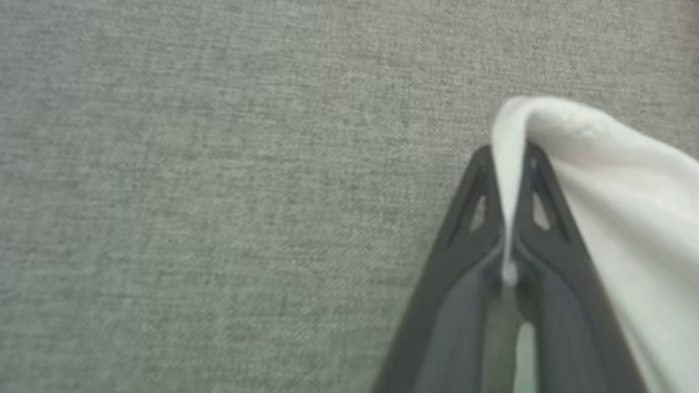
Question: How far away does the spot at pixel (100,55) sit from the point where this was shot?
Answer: It's about 13.5 cm away.

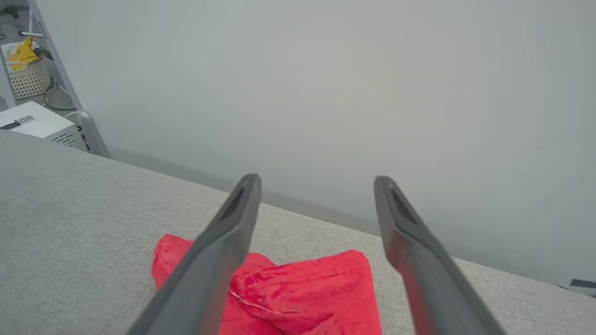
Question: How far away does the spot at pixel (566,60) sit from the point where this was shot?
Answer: It's about 30.0 cm away.

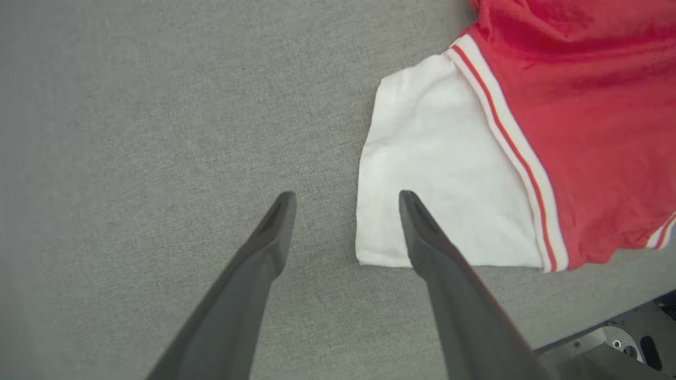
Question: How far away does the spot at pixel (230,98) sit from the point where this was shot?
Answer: It's about 17.9 cm away.

